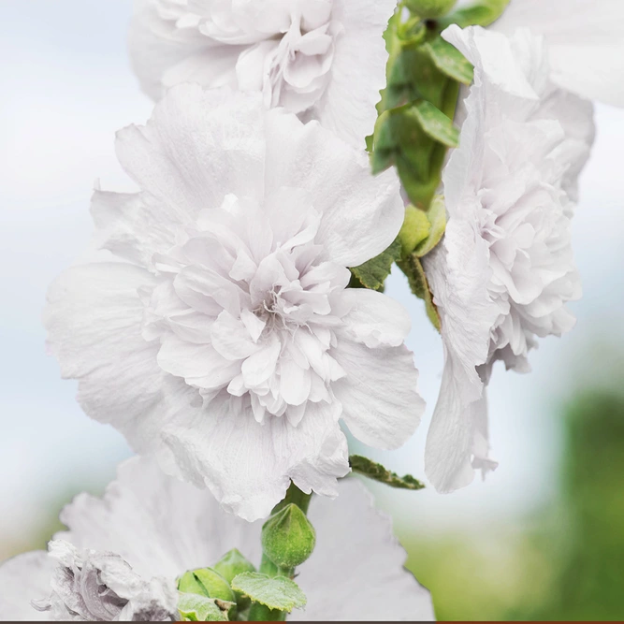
how long is the thing, the white hollyhock flower at (x=503, y=236)
Round it. -> Probably 10 cm.
The folded petal at (x=109, y=349) is how far from the camera? Round it. -> Its depth is about 28 cm.
